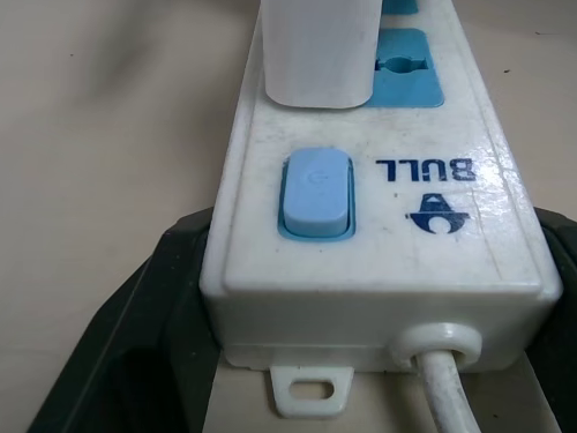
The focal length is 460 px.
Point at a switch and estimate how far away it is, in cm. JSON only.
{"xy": [316, 204], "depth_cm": 7.6}
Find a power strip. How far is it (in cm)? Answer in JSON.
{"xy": [442, 268], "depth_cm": 7.0}
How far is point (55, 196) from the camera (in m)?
0.122
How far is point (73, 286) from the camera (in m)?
0.103
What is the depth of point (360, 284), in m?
0.069
